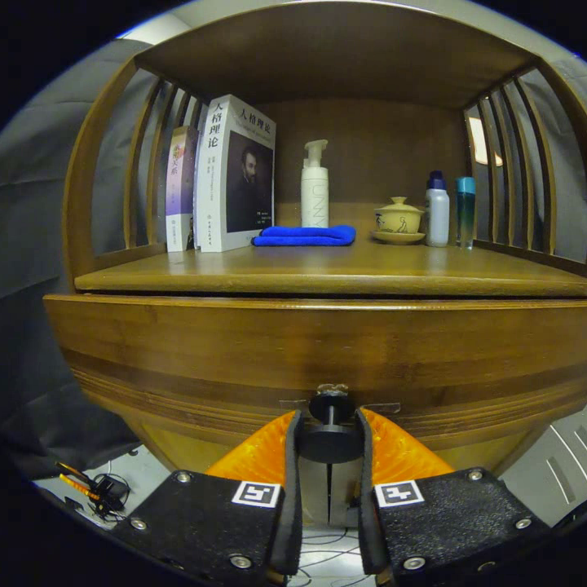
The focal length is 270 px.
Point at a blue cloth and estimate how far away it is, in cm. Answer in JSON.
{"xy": [279, 235], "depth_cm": 36.1}
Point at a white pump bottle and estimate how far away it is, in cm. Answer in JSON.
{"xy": [315, 174], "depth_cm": 36.2}
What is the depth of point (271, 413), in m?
0.167
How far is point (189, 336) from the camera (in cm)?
15.3
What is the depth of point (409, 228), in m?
0.364
